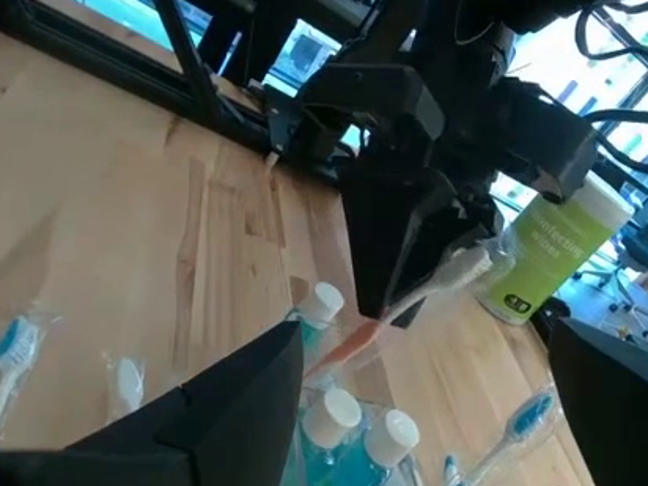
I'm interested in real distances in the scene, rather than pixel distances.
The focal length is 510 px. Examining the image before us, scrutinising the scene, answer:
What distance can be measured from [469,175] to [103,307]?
0.798ft

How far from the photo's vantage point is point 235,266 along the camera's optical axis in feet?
1.464

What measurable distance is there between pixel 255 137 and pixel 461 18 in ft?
1.300

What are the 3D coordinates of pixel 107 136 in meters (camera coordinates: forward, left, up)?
(0.494, 0.196, 0.098)

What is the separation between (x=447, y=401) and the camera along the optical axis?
456 mm

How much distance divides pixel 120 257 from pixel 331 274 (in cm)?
20.4

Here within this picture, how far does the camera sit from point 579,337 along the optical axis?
0.088 metres

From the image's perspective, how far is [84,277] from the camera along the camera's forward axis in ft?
1.158

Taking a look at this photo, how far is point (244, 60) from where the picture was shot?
3.420ft

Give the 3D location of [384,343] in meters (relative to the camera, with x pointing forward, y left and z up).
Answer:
(0.475, -0.058, -0.095)

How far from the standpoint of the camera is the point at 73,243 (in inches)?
14.68

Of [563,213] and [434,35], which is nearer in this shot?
[434,35]

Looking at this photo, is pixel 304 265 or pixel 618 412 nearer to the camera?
pixel 618 412

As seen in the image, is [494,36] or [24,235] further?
[24,235]

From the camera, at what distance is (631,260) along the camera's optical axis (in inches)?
142.30

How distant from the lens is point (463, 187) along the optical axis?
0.280 m

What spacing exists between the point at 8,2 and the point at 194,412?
0.579 meters

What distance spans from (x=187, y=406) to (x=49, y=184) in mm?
388

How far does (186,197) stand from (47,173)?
0.112m

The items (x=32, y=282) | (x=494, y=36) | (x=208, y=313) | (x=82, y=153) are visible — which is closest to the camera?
(x=494, y=36)

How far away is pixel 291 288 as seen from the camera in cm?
46.4

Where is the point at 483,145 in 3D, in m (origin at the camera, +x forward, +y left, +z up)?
(0.255, -0.082, 0.050)

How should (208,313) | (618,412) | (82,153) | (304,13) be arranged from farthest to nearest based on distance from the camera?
(304,13)
(82,153)
(208,313)
(618,412)
